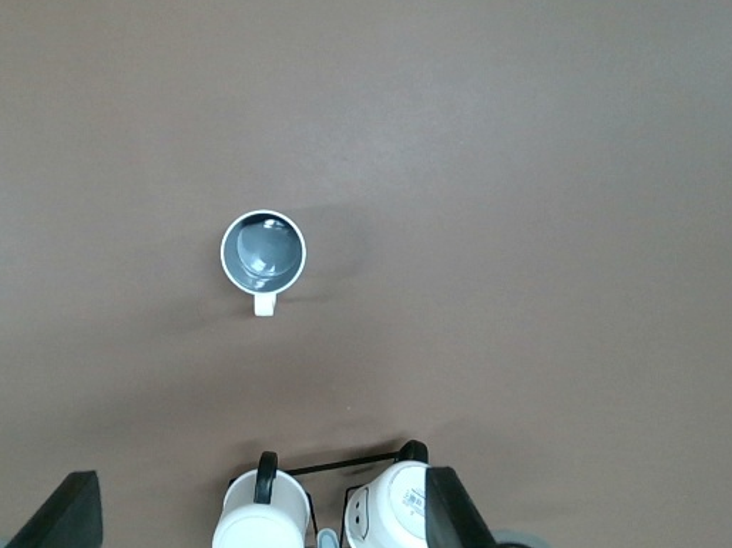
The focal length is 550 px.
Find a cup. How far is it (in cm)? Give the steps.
Pixel: (259, 535)
Edge pixels: (222, 513), (304, 533)
Size in pixels = √((304 − 222)² + (533 − 513)²) = 84 px
True size ≈ 7.9 cm
Distance from the camera = focal length × true size / size in pixels = 550 × 7.9 / 84 = 51.7 cm
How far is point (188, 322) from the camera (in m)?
0.633
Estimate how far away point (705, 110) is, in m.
0.588
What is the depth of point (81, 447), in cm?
65.6
